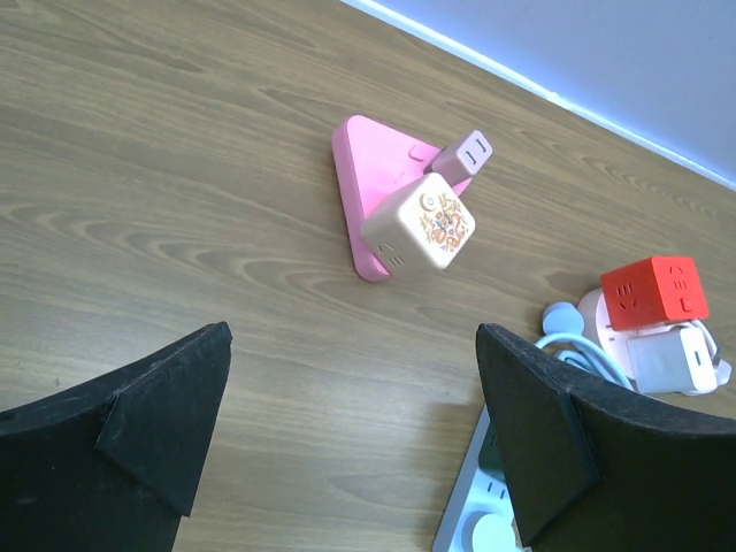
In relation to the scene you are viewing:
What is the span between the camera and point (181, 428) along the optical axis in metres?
0.11

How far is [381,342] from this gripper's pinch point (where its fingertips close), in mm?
231

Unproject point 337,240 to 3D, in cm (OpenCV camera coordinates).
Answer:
(-2.9, -3.6, 38.7)

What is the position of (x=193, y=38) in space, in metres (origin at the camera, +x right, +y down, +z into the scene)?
(-0.155, -0.213, 0.389)

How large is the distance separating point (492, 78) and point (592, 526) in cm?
53.6

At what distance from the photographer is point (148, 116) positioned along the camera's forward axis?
0.35 meters

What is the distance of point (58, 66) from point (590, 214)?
53.3 centimetres

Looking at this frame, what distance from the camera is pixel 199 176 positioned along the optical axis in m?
0.36

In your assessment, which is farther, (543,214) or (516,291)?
(543,214)

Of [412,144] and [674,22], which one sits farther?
[674,22]

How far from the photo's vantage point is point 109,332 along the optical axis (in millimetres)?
303

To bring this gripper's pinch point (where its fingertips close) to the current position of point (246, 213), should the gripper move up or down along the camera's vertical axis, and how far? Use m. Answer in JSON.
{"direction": "up", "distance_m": 0.072}

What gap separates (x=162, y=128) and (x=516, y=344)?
343 millimetres

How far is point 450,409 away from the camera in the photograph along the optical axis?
38.5cm

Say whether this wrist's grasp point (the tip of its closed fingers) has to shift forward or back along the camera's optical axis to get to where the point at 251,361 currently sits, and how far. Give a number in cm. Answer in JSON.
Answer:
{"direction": "forward", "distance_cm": 18.4}

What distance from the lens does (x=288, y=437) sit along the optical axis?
1.080 ft

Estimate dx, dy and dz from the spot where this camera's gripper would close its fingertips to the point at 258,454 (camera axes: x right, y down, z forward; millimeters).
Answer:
(-75, 106, 169)

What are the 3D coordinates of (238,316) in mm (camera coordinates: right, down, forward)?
(-100, 26, 339)

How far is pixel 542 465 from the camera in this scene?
0.315ft

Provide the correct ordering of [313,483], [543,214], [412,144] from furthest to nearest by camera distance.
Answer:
1. [543,214]
2. [412,144]
3. [313,483]

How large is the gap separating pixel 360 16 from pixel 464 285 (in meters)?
0.30

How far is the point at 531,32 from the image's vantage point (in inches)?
19.51

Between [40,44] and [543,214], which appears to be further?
[543,214]

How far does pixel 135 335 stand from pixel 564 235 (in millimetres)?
429

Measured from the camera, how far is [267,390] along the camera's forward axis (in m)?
0.33

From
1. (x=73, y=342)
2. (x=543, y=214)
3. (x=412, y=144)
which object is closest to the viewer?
(x=73, y=342)
